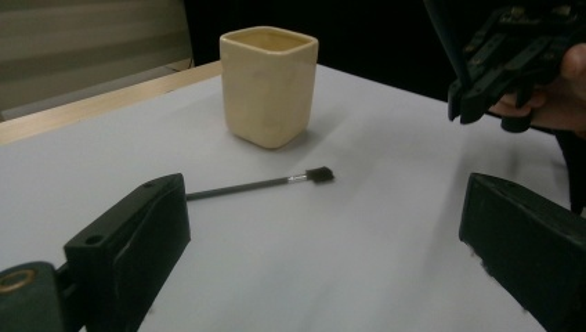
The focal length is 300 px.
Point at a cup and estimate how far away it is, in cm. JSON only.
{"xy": [267, 53], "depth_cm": 26.7}
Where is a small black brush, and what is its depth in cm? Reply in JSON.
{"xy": [319, 174], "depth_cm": 30.5}
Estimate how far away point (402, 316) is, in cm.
19.6
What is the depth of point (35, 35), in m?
1.12
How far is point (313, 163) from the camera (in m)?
0.32
